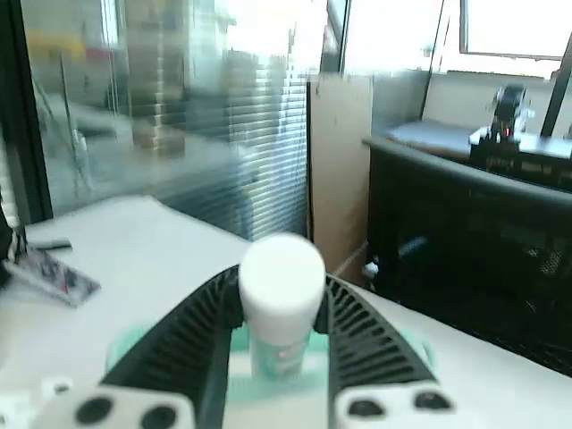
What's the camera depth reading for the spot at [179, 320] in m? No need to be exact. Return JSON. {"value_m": 0.10}
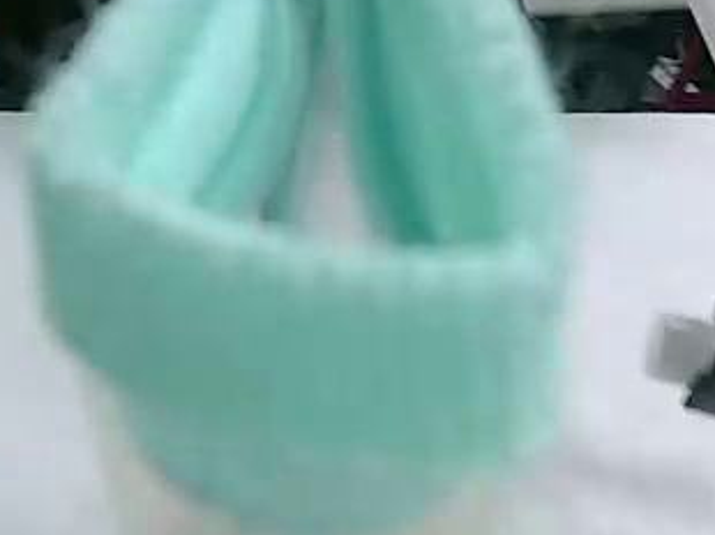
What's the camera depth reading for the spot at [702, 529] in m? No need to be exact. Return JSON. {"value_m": 0.32}
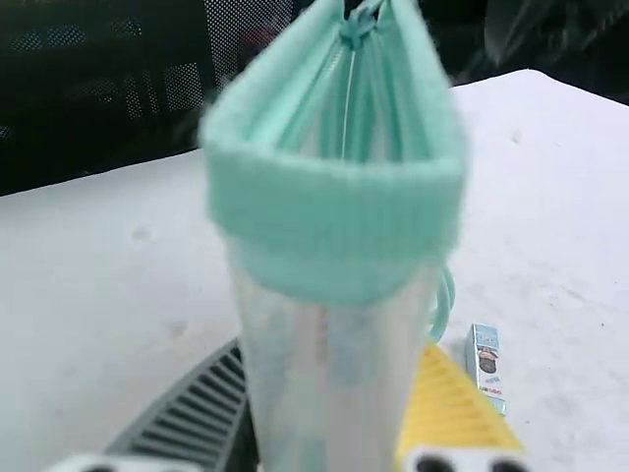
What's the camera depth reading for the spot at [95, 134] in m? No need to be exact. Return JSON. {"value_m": 0.56}
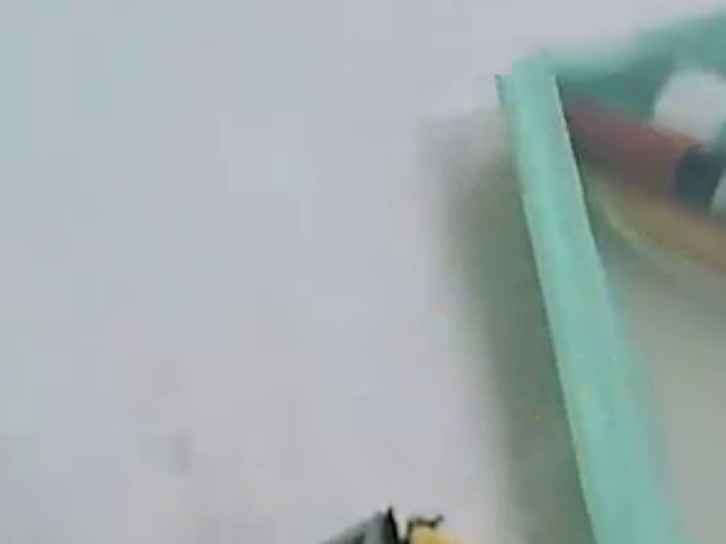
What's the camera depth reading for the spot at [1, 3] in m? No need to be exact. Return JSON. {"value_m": 0.29}
